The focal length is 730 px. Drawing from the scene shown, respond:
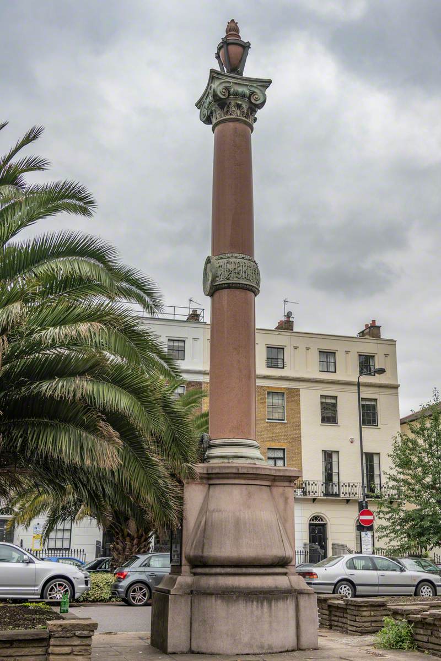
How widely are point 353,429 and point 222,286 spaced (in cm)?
3083

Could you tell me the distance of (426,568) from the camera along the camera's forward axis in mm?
21688

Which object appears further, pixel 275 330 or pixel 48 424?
pixel 275 330

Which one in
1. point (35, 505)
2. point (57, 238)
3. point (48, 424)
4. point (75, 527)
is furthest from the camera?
point (75, 527)

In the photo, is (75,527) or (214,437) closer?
(214,437)

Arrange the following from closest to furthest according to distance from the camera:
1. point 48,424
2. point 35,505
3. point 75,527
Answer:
point 48,424, point 35,505, point 75,527

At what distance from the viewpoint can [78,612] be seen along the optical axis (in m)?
18.1

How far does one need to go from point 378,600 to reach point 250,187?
25.4 feet

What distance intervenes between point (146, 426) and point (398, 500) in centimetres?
1922

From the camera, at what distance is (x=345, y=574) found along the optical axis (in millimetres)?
19859

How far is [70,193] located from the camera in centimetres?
1241

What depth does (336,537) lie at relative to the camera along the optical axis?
39031mm

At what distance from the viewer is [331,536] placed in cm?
3903

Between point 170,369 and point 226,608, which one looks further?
point 170,369

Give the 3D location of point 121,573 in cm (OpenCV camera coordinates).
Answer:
(-281, 689, 2066)

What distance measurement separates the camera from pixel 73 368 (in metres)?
9.39

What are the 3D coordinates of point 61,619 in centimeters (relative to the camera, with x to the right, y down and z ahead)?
(-199, 363, 911)

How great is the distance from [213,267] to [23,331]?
12.9 ft

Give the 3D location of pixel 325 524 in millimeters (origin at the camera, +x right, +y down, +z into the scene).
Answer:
(5684, 10517, 39375)

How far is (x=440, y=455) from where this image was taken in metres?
26.0

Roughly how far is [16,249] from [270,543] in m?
5.79

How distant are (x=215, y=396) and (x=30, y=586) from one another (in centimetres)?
944

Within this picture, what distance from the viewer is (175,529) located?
10.7 metres
